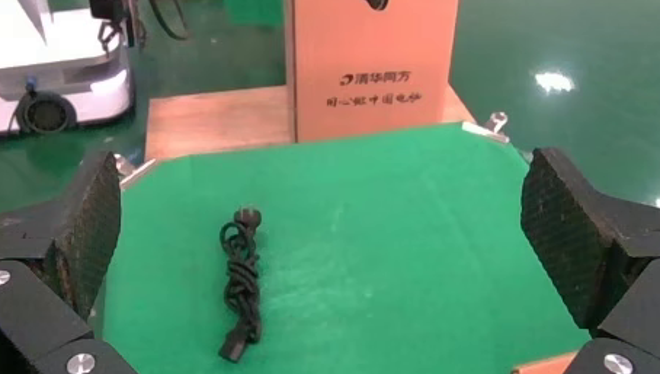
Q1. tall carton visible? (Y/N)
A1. Y

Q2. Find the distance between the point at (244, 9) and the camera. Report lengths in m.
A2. 2.27 m

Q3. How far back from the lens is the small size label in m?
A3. no small size label visible

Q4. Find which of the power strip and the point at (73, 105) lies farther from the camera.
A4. not in frame

